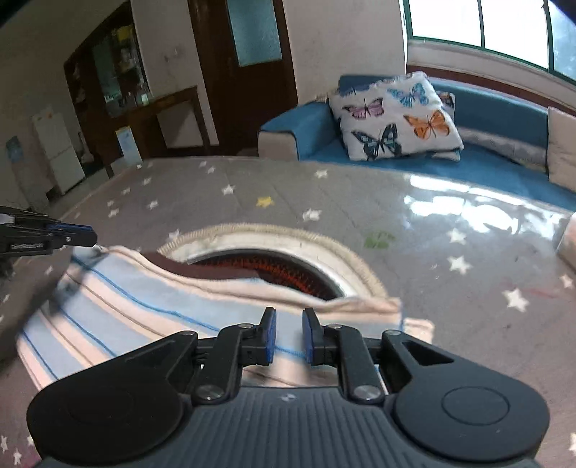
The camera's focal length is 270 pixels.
Measured from the camera, pixel column 87, row 88 is 8.4 ft away.
In this image, the depth of pixel column 385, row 288 is roughly 0.7 ft.
The segment joining pixel column 166, row 139 and pixel column 120, row 134 has a length of 5.9 ft.
From pixel column 290, row 449 to pixel column 385, row 288 it is 0.6 ft.
The z-distance from the camera to pixel column 376, row 349 is 0.3 ft.
The distance separating pixel column 87, row 88 and pixel column 376, row 349 is roughly 15.2 ft.
